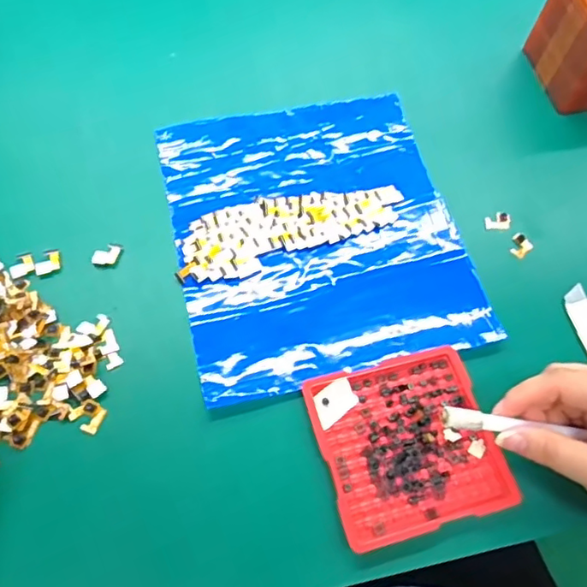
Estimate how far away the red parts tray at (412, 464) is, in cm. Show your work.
Edge pixels: (385, 362), (437, 530)
True size ≈ 10.2 cm
Size in the image = √((437 − 385)² + (530 − 362)²) = 176 px
Focal length ≈ 570 px
Distance = focal length × true size / size in the image = 570 × 10.2 / 176 = 33.0 cm
